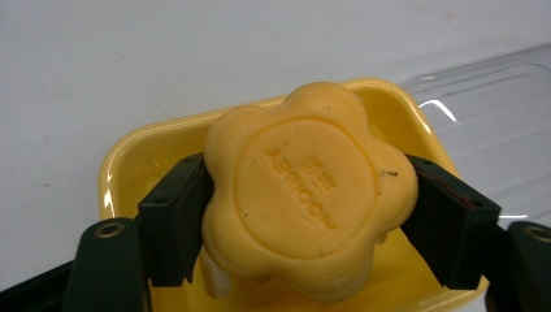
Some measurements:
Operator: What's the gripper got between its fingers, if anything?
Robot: It's holding a yellow-orange, flower-shaped bar of soap.
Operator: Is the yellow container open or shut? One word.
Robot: Open
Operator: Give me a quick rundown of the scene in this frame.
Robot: A yellow-orange, flower-shaped bar with stamped lettering sits between two black gripper fingers. Below it is a yellow tray on a pale surface, with a clear plastic piece off to the right.
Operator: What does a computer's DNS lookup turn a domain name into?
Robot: An IP address
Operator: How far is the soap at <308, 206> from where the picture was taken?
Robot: Around 72 mm.
